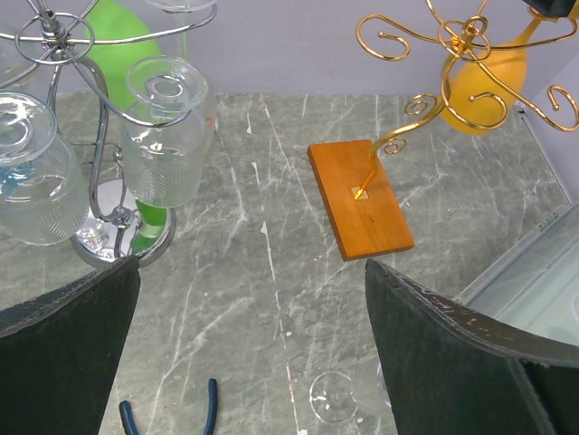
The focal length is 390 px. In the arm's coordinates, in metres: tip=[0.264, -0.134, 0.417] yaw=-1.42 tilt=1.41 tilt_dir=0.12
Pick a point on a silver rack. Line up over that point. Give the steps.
Silver rack: pixel (58, 56)
Where the gripper would land: (200, 389)
Error right in the picture ~ -0.144 m
Error up in the picture ~ 0.200 m
Picture right, in the arm's axes = (cos(yaw), sin(yaw)) = (cos(-1.42), sin(-1.42)) = (0.150, -0.989)
Picture up, in the arm's axes = (-sin(yaw), cos(yaw)) = (0.989, 0.150)
Move = error right * picture right + error up * picture up = -0.144 * (0.150, -0.989) + 0.200 * (0.989, 0.150) = (0.176, 0.172) m
Goal = tip + move = (0.264, -0.134) + (0.176, 0.172) = (0.440, 0.038) m
Distance to move = sqrt(0.176**2 + 0.172**2) = 0.246 m
Lined up to begin with (within 0.02 m)? 0.246 >= 0.02, so no
